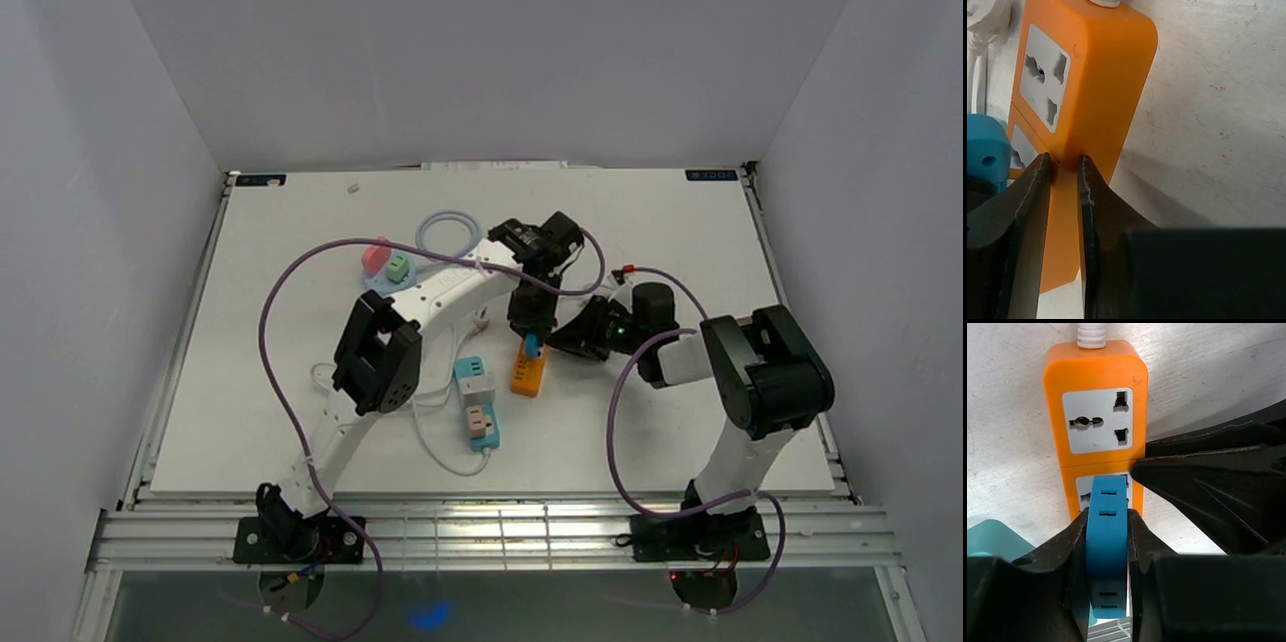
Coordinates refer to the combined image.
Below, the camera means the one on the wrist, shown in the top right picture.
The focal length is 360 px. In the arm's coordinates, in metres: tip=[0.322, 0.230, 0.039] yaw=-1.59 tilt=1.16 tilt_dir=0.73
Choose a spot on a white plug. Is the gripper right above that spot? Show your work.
White plug: at (982, 2)
Spot straight below the gripper: (1063, 163)
Offset right in the image: about -0.096 m
Offset up in the image: about 0.077 m
Image right, in the arm's axes = (cos(yaw), sin(yaw)) = (cos(-1.59), sin(-1.59)) = (-0.019, -1.000)
Image up, in the arm's axes = (-sin(yaw), cos(yaw)) = (1.000, -0.019)
Move = offset right * image right + offset up * image up = -0.096 * (-0.019, -1.000) + 0.077 * (1.000, -0.019) = (0.079, 0.095) m
Goal = tip + move = (0.322, 0.230) + (0.079, 0.095) = (0.401, 0.325) m
Length of the move = sqrt(0.079^2 + 0.095^2) = 0.124 m
Lined up (within 0.02 m)? 0.124 >= 0.02, so no
